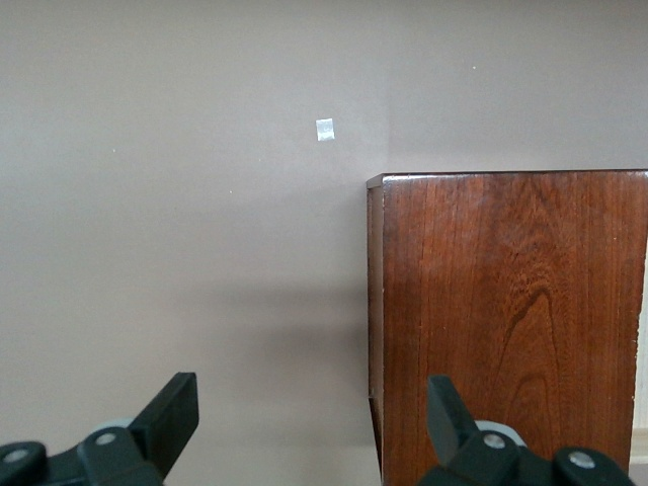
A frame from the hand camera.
**Point to the box, then give the depth in inches. (Use n/a if it's out of view.)**
(505, 314), 15.2 inches

**Which one is closer up, the surface at (470, 248) or the surface at (19, 79)?**
the surface at (470, 248)

